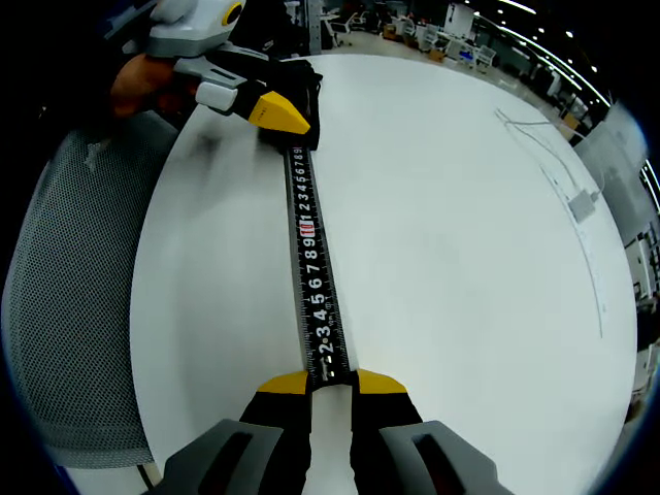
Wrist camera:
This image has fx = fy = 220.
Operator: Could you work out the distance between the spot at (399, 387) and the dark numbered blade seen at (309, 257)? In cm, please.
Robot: They're about 8.9 centimetres apart.
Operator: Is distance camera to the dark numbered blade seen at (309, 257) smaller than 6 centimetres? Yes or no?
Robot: No
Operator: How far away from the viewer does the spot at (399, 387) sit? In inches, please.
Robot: Approximately 3.2 inches.
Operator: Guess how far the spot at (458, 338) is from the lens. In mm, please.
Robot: Roughly 129 millimetres.
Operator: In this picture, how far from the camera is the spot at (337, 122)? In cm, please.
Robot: 20.8 centimetres from the camera.
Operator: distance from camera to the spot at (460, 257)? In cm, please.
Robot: 15.1 centimetres or so.
